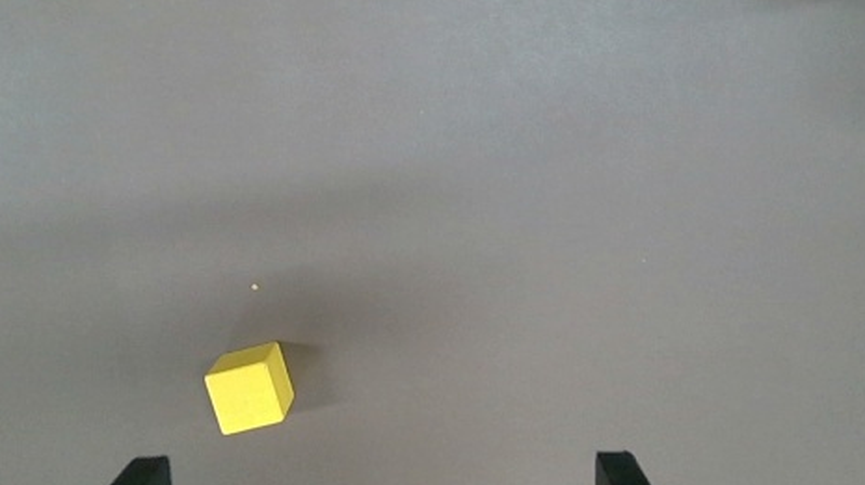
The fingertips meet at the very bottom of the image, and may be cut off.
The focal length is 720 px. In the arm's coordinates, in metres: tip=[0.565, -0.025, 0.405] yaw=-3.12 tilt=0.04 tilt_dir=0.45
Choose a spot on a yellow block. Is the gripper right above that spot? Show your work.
Yellow block: pixel (244, 389)
Going straight down, the gripper lands at: (430, 214)
Error right in the image ~ -0.138 m
Error up in the image ~ -0.121 m
Image right, in the arm's axes = (cos(yaw), sin(yaw)) = (cos(-3.12), sin(-3.12)) = (-1.000, -0.022)
Image up, in the arm's axes = (-sin(yaw), cos(yaw)) = (0.022, -1.000)
Move = error right * image right + error up * image up = -0.138 * (-1.000, -0.022) + (-0.121) * (0.022, -1.000) = (0.135, 0.124) m
Goal = tip + move = (0.565, -0.025) + (0.135, 0.124) = (0.700, 0.099) m
Distance to move = sqrt(0.135**2 + 0.124**2) = 0.183 m
Lined up (within 0.02 m)? 0.183 >= 0.02, so no
